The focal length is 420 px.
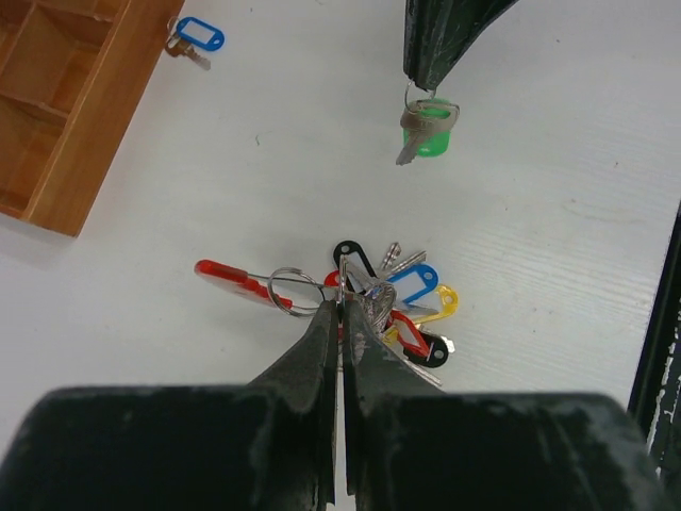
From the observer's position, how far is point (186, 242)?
32.8 centimetres

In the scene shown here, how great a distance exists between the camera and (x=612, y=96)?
11.63 inches

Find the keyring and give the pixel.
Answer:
(289, 290)

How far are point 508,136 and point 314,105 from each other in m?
0.151

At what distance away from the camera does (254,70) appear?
1.143 feet

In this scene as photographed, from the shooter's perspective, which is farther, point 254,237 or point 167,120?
point 167,120

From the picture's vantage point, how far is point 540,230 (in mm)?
286

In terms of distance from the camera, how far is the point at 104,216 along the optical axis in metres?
0.345

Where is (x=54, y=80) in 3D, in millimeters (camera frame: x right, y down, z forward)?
(-263, -157, 370)

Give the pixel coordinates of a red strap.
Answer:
[226, 277]

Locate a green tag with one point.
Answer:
[436, 145]

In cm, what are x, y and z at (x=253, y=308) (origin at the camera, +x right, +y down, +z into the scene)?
(-6.9, 4.0, 30.8)

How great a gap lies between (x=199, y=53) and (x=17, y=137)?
17.2 cm

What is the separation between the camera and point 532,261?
282 millimetres

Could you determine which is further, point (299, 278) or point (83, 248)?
point (83, 248)

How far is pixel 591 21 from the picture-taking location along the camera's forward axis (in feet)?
1.014

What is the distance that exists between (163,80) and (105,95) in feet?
0.175

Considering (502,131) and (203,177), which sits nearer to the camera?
(502,131)

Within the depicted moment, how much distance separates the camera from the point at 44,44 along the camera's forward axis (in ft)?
1.155

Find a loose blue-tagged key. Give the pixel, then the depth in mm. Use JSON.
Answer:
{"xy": [198, 35], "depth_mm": 362}

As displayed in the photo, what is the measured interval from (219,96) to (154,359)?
220 mm
